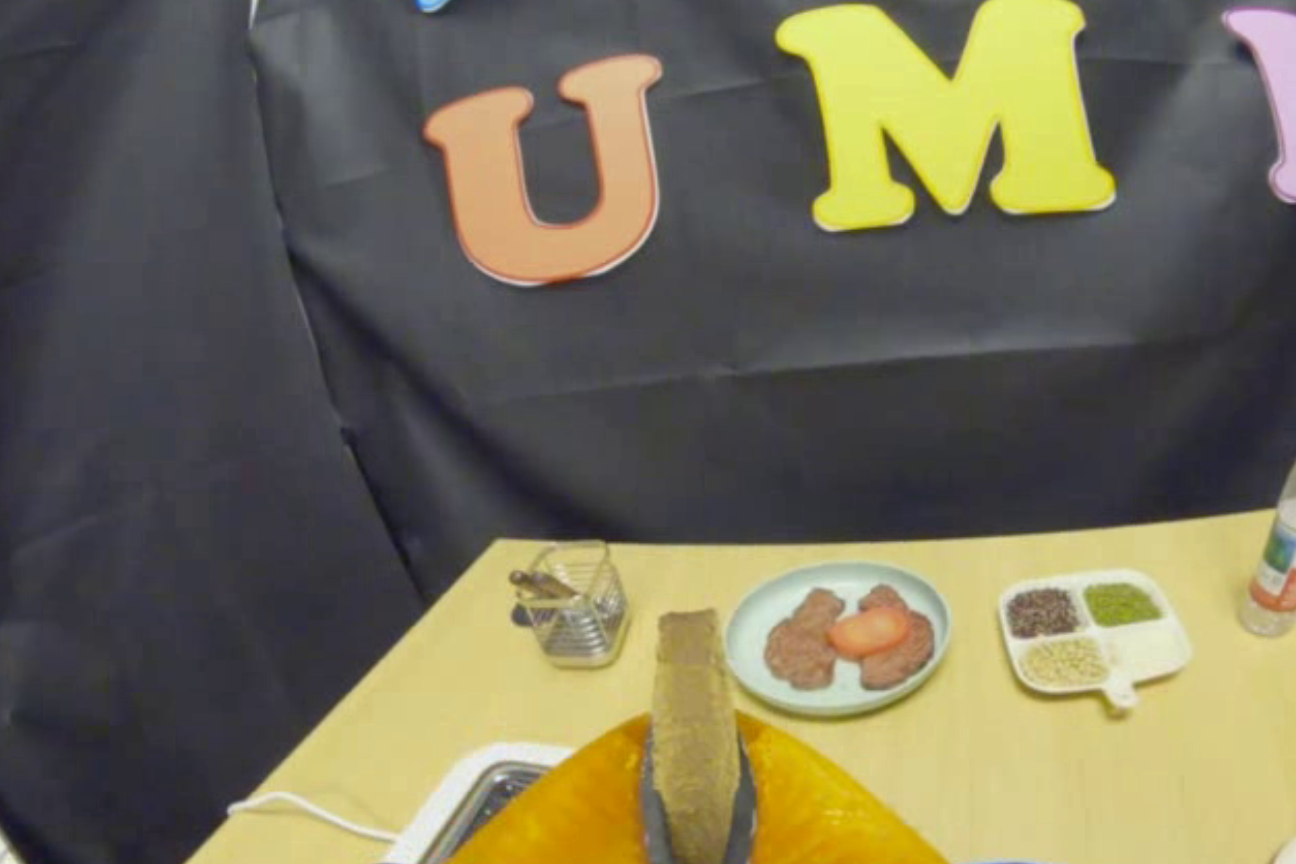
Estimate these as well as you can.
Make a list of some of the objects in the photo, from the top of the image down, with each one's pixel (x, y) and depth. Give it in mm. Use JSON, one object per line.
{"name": "orange foam letter", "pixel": [476, 137], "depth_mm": 739}
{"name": "wire utensil basket", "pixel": [571, 596], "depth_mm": 554}
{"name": "plate of meat", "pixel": [844, 637], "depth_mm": 543}
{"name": "white divided dish", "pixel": [1160, 648], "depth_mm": 439}

